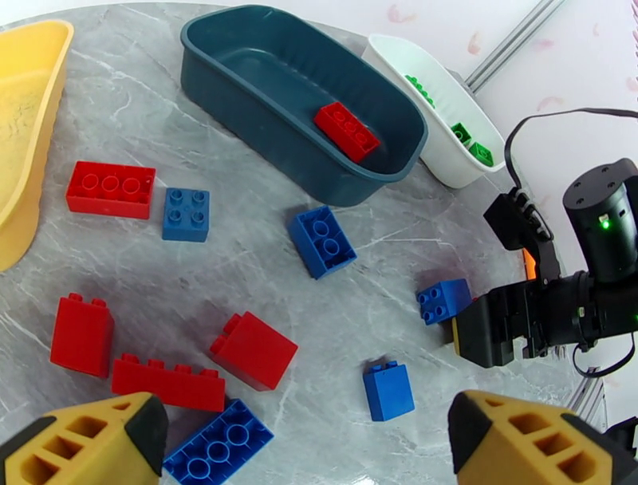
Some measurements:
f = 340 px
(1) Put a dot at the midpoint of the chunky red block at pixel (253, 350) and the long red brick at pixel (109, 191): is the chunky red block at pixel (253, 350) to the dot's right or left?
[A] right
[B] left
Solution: A
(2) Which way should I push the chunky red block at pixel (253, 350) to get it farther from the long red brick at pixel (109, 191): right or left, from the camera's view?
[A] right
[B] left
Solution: A
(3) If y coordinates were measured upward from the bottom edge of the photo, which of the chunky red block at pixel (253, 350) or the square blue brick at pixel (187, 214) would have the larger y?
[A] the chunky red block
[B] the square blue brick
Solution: B
